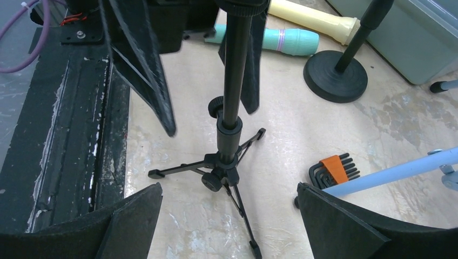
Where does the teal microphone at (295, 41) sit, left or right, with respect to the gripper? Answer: right
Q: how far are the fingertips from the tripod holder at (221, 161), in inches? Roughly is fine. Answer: 3 in
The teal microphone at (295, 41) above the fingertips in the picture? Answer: yes
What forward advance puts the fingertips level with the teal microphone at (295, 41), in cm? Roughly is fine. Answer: 32 cm
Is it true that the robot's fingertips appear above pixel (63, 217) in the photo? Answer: yes
